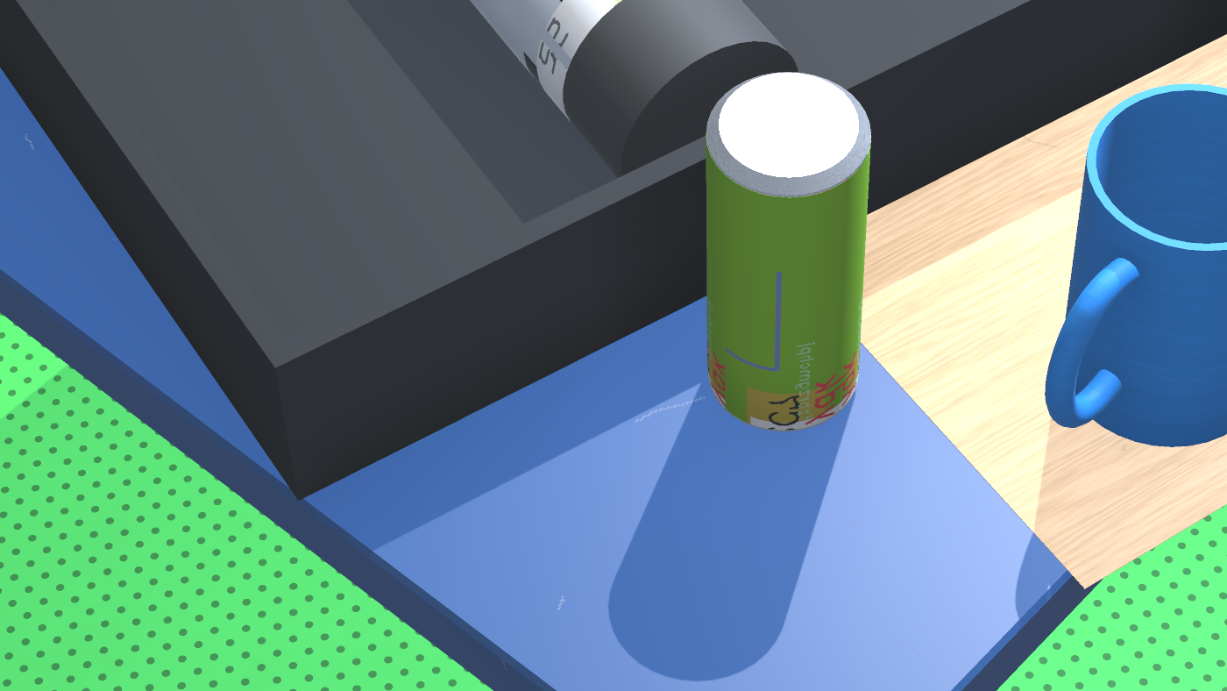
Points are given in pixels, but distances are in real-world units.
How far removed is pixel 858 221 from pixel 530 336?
0.134 m

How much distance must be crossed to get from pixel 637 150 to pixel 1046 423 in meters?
0.173

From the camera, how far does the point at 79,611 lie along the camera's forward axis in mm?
2041

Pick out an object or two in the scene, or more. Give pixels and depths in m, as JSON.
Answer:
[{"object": "mug", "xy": [1148, 278], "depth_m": 1.078}]

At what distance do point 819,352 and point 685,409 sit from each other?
6.5cm

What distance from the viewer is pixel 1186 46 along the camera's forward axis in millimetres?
1253

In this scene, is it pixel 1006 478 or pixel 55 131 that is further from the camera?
pixel 55 131

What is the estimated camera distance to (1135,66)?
1243 mm

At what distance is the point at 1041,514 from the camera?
1128mm

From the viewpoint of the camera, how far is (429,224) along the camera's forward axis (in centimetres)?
121.1

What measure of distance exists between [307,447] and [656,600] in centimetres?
12.9

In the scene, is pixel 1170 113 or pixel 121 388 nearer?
pixel 1170 113

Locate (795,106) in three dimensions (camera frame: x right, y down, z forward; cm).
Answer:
(5.9, -7.7, 106.6)

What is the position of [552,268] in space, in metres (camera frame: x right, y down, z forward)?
(-0.021, -0.026, 1.128)

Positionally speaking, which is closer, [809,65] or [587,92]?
[587,92]

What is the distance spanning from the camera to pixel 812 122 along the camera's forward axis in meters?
1.062

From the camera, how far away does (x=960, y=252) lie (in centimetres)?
120.0

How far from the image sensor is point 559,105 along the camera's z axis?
1.205 meters
